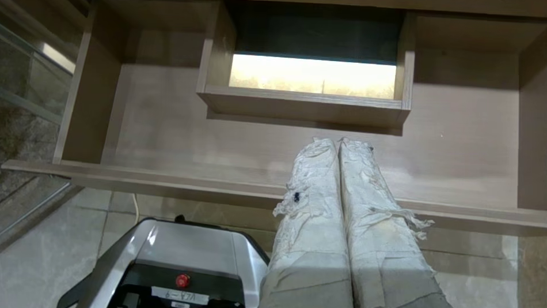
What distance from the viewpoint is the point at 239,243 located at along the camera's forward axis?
0.772 meters

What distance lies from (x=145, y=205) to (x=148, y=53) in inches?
16.40

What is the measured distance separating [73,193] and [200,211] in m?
0.367

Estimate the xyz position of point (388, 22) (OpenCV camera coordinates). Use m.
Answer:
(0.258, -0.292, 0.826)

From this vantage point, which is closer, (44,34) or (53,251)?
(44,34)

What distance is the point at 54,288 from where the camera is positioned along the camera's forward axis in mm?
1040

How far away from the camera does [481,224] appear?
1.805ft

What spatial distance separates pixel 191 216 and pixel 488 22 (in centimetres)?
83.1

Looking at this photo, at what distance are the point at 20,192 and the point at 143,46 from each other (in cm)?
58.5

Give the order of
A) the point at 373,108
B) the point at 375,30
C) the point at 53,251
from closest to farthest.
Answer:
the point at 373,108 → the point at 375,30 → the point at 53,251

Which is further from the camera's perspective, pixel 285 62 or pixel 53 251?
pixel 53 251

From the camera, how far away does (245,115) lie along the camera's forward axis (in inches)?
31.71

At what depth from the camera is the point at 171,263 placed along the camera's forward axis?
2.564 feet

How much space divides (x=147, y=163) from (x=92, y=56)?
240 mm

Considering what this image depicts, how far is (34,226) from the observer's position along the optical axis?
1086mm

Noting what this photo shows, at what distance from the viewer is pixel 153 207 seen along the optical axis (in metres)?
1.056

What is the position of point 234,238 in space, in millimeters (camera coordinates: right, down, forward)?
(-81, 176, 781)

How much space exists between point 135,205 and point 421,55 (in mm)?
832

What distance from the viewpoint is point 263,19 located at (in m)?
0.882

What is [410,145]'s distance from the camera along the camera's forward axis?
2.473ft

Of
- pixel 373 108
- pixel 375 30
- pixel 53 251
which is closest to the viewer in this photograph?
pixel 373 108

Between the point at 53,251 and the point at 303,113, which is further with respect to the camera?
the point at 53,251

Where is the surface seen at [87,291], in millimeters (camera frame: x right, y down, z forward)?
(-394, 293, 814)
